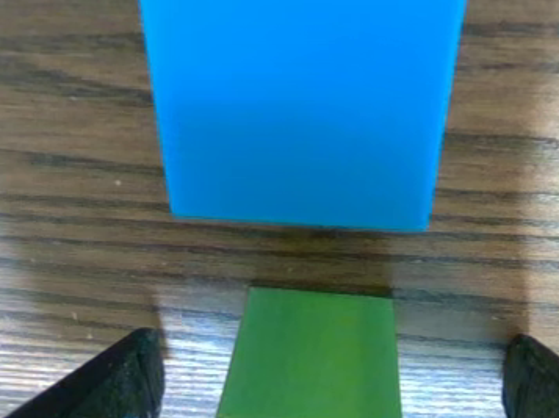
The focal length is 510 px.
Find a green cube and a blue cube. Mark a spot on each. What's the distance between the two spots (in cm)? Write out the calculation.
Green cube: at (309, 414), depth ≈ 7.0 cm
Blue cube: at (302, 8), depth ≈ 4.0 cm
Gap in the image plane ≈ 4.5 cm
Depth gap = 7.0 − 4.0 = 3.0 cm
Distance = √(gap in the image plane² + depth gap²) = √(4.5² + 3.0²) = 5.4 cm
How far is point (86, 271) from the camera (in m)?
0.09
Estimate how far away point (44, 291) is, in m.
0.10
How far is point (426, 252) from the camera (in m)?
0.09
